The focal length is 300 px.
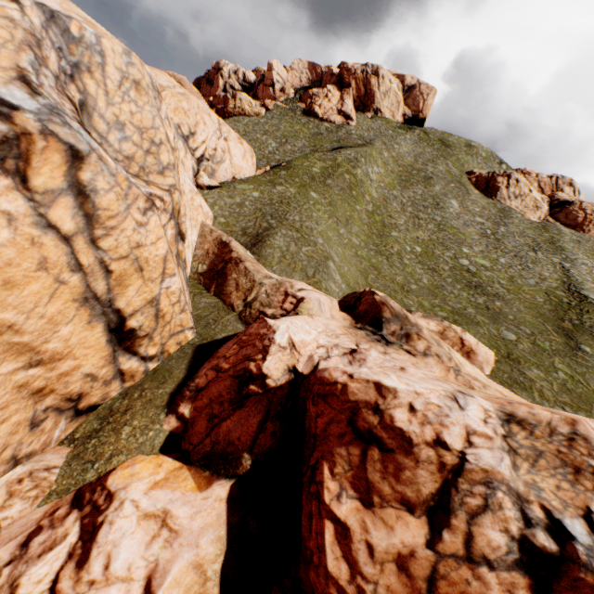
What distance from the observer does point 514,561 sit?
322 inches

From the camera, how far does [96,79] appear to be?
11125mm

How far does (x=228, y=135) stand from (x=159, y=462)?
3383 centimetres

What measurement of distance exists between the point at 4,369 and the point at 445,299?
31697 millimetres

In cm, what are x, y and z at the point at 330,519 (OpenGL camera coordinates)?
(106, -694, -927)

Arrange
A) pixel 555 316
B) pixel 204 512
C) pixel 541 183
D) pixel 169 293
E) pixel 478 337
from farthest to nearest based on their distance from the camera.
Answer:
pixel 541 183
pixel 555 316
pixel 478 337
pixel 169 293
pixel 204 512

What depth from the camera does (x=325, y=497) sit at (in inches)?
380

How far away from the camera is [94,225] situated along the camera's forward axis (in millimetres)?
10375

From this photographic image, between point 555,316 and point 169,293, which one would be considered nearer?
point 169,293

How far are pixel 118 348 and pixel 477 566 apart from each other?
1488cm

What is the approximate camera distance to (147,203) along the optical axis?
40.6ft

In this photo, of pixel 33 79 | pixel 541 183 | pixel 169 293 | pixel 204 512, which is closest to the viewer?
pixel 33 79

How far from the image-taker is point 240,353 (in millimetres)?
14828

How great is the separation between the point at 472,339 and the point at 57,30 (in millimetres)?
26791

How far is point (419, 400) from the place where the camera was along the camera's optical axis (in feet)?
33.9

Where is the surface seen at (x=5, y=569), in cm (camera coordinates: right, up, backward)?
(-823, -768, -838)

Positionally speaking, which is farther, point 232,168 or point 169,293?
point 232,168

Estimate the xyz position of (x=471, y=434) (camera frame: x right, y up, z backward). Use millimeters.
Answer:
(5997, -4749, -10234)

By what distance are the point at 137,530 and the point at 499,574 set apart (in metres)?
10.8

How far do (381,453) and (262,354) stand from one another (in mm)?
6531

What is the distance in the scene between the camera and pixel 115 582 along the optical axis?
8633mm

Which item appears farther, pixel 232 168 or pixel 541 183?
pixel 541 183

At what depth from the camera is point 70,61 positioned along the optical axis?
10250 mm
